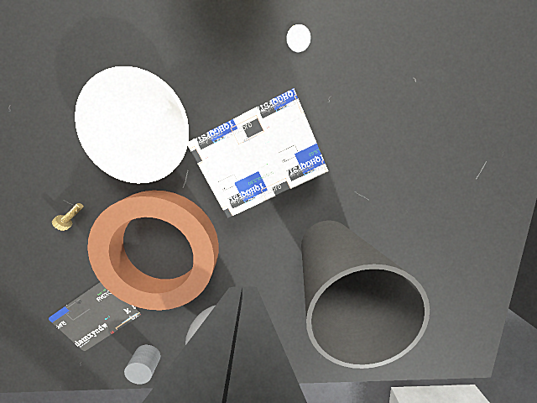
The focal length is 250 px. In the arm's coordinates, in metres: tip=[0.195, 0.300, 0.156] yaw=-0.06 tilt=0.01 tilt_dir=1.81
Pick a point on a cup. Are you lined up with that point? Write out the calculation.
Cup: at (358, 300)
Where the gripper would land: (255, 204)
Error right in the image ≈ 0.085 m
Error up in the image ≈ -0.067 m
Image right, in the arm's axes = (cos(yaw), sin(yaw)) = (cos(-0.06), sin(-0.06)) = (0.998, -0.060)
Image up, in the arm's axes = (-sin(yaw), cos(yaw)) = (0.060, 0.998)
Move = error right · image right + error up · image up = 0.085 · (0.998, -0.060) + (-0.067) · (0.060, 0.998) = (0.081, -0.072) m
New position = tip + move = (0.195, 0.300) + (0.081, -0.072) = (0.276, 0.228) m
Distance to move = √(0.081² + (-0.072)²) = 0.108 m
Lined up (within 0.02 m)? 0.108 ≥ 0.02, so no
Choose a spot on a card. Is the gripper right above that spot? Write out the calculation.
Card: at (93, 316)
Where the gripper would land: (255, 204)
Error right in the image ≈ -0.177 m
Error up in the image ≈ -0.124 m
Image right, in the arm's axes = (cos(yaw), sin(yaw)) = (cos(-0.06), sin(-0.06)) = (0.998, -0.060)
Image up, in the arm's axes = (-sin(yaw), cos(yaw)) = (0.060, 0.998)
Move = error right · image right + error up · image up = -0.177 · (0.998, -0.060) + (-0.124) · (0.060, 0.998) = (-0.184, -0.113) m
New position = tip + move = (0.195, 0.300) + (-0.184, -0.113) = (0.011, 0.187) m
Distance to move = √((-0.184)² + (-0.113)²) = 0.216 m
Lined up (within 0.02 m)? 0.216 ≥ 0.02, so no
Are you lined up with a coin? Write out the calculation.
Coin: at (298, 38)
Where the gripper would land: (255, 204)
Error right in the image ≈ 0.037 m
Error up in the image ≈ 0.139 m
Image right, in the arm's axes = (cos(yaw), sin(yaw)) = (cos(-0.06), sin(-0.06)) = (0.998, -0.060)
Image up, in the arm's axes = (-sin(yaw), cos(yaw)) = (0.060, 0.998)
Move = error right · image right + error up · image up = 0.037 · (0.998, -0.060) + 0.139 · (0.060, 0.998) = (0.045, 0.137) m
New position = tip + move = (0.195, 0.300) + (0.045, 0.137) = (0.240, 0.437) m
Distance to move = √(0.045² + 0.137²) = 0.144 m
Lined up (within 0.02 m)? 0.144 ≥ 0.02, so no
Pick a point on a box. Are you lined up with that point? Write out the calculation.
Box: at (258, 154)
Where the gripper would land: (255, 204)
Error right in the image ≈ 0.004 m
Error up in the image ≈ 0.050 m
Image right, in the arm's axes = (cos(yaw), sin(yaw)) = (cos(-0.06), sin(-0.06)) = (0.998, -0.060)
Image up, in the arm's axes = (-sin(yaw), cos(yaw)) = (0.060, 0.998)
Move = error right · image right + error up · image up = 0.004 · (0.998, -0.060) + 0.050 · (0.060, 0.998) = (0.007, 0.050) m
New position = tip + move = (0.195, 0.300) + (0.007, 0.050) = (0.202, 0.350) m
Distance to move = √(0.007² + 0.050²) = 0.050 m
Lined up (within 0.02 m)? 0.050 ≥ 0.02, so no
